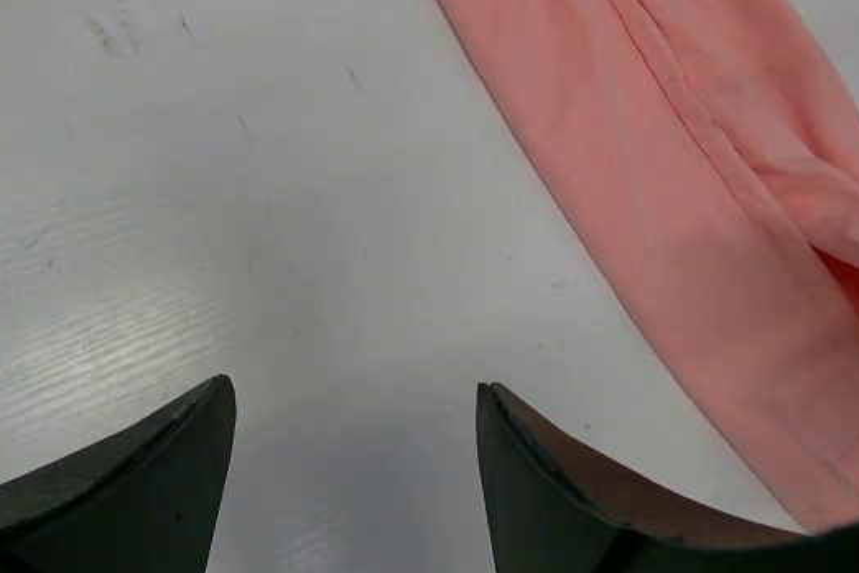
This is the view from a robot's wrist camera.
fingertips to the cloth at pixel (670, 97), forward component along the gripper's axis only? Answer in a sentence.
Only counting the approach direction, the cloth at pixel (670, 97) is forward of the fingertip plane by 9.7 inches.
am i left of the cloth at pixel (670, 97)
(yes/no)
yes
